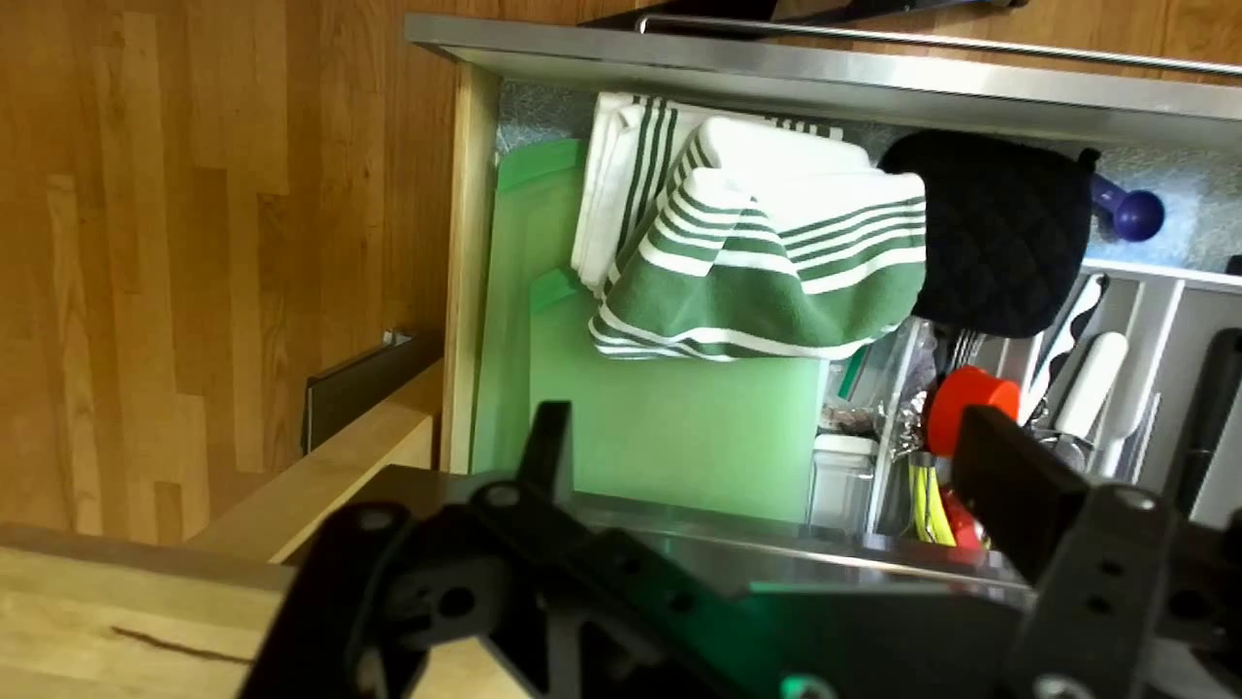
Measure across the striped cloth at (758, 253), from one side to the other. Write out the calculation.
Actual size ~ 19.7 cm
Opposite edges: (755, 356), (762, 123)
Apparent size = sqrt((762 - 755)**2 + (356 - 123)**2) = 233 px
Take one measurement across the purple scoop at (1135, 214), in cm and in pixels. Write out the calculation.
Actual size ~ 6.5 cm
Opposite edges: (1095, 202), (1162, 223)
Apparent size = sqrt((1162 - 1095)**2 + (223 - 202)**2) = 70 px
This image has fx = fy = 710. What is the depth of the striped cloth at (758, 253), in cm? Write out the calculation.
Distance from the camera = focal length * actual size / apparent size = 710 * 19.7 / 233 = 60.0 cm
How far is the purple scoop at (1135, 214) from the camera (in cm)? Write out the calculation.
Distance from the camera = focal length * actual size / apparent size = 710 * 6.5 / 70 = 65.9 cm
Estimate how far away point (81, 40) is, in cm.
123.5
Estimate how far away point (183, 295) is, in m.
1.33
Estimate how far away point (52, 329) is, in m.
1.38
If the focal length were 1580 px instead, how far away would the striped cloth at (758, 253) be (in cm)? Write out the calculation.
Distance from the camera = focal length * actual size / apparent size = 1580 * 19.7 / 233 = 133.6 cm
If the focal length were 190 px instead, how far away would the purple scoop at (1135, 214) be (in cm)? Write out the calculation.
Distance from the camera = focal length * actual size / apparent size = 190 * 6.5 / 70 = 17.6 cm
